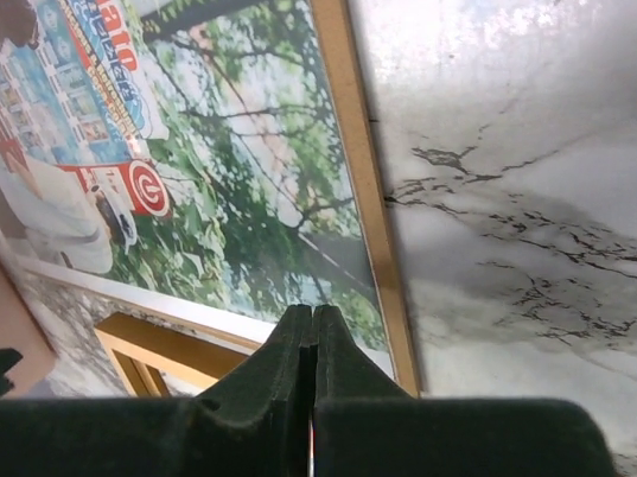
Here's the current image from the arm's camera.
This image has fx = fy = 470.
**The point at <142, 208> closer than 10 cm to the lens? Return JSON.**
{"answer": false}

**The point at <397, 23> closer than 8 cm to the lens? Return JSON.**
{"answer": false}

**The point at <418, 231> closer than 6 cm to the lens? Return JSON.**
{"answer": false}

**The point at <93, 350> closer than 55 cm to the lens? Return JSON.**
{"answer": true}

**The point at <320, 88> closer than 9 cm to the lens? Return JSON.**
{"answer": false}

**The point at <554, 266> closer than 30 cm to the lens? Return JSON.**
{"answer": true}

